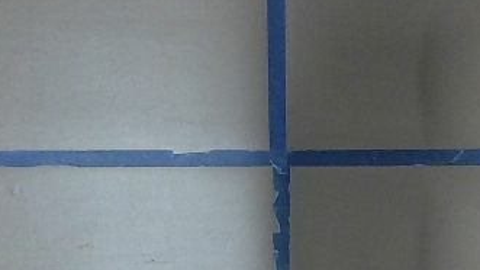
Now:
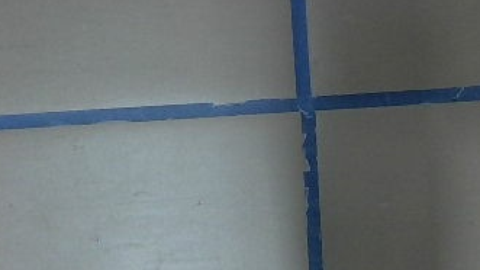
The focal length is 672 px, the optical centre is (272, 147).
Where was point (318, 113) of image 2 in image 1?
[293, 169]
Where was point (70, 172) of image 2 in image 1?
[6, 218]
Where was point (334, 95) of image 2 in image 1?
[312, 149]
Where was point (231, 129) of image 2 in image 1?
[192, 182]
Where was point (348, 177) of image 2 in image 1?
[324, 242]
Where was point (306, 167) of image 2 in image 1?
[276, 228]
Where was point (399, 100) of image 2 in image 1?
[388, 161]
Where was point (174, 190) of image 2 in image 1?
[125, 245]
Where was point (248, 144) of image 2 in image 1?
[211, 199]
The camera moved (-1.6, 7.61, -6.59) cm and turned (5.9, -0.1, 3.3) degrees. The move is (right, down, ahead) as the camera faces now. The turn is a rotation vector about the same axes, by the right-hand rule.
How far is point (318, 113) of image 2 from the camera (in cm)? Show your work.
In image 1: (293, 169)
Lens distortion: small
With the camera's turn undone = (293, 169) rotated by (-5.9, 0.1, -3.3) degrees = (298, 237)
Disparity in y = 237 - 113 = 124 px
Pixels from centre = 237 - 147 = 90 px
Depth = (focal length × move down - pixels from centre × move ahead) / disparity = (672 × 7.61 - 90 × (-6.59)) / 124 = (5113.92 - (-593.1)) / 124 = 5707.02 / 124 = 46.0 cm
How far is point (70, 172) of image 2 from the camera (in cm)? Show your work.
In image 1: (6, 218)
Lens distortion: small
With the camera's turn undone = (6, 218) rotated by (-5.9, 0.1, -3.3) degrees = (9, 304)
Disparity in y = 304 - 172 = 132 px
Pixels from centre = 304 - 147 = 157 px
Depth = (focal length × move down - pixels from centre × move ahead) / disparity = (672 × 7.61 - 157 × (-6.59)) / 132 = (5113.92 - (-1034.63)) / 132 = 6148.55 / 132 = 46.6 cm
